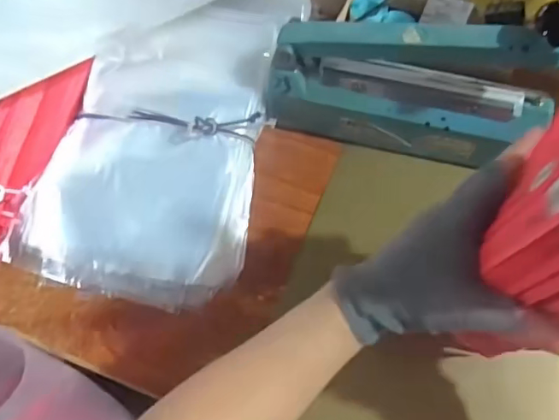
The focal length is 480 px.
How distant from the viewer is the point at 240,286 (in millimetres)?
507

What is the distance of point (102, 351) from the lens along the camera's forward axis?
0.50 meters

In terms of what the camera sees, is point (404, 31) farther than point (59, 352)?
No

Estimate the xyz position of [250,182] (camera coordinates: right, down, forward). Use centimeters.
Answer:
(-2.9, -3.0, 52.1)

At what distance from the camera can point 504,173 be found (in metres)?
0.29

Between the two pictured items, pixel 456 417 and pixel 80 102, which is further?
pixel 80 102

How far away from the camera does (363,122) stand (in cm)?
52.4

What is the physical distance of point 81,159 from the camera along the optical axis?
1.703 feet

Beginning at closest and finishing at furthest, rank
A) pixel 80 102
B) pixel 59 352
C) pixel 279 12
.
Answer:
pixel 59 352, pixel 80 102, pixel 279 12

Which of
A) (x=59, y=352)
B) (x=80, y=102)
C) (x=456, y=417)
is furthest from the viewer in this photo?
(x=80, y=102)

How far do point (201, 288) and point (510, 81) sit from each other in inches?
15.58

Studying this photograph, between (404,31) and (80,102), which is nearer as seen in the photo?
(404,31)

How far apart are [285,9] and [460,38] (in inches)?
10.43

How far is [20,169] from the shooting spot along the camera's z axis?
53.2 centimetres

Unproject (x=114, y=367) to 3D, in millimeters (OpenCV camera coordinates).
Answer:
(-158, 152, 492)

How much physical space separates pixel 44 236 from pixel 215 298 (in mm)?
173

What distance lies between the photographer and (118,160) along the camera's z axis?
0.51m

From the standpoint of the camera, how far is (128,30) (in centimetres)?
52.5

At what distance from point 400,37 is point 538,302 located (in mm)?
275

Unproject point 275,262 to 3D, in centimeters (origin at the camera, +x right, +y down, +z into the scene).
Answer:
(-0.2, 5.5, 51.2)

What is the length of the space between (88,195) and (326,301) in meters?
0.30

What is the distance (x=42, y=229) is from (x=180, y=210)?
13.0 centimetres

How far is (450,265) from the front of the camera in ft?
0.94
